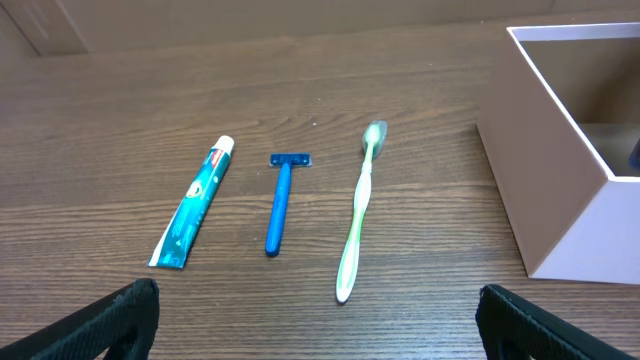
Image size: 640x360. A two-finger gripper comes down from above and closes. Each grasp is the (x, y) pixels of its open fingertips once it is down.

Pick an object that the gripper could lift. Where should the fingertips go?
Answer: [[353, 179], [377, 180]]

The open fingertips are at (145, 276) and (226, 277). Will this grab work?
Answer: No

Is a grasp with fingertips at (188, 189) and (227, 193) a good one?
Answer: Yes

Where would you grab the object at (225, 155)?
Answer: [[170, 208], [231, 191]]

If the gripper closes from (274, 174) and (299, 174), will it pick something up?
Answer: Yes

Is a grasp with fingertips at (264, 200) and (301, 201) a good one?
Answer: Yes

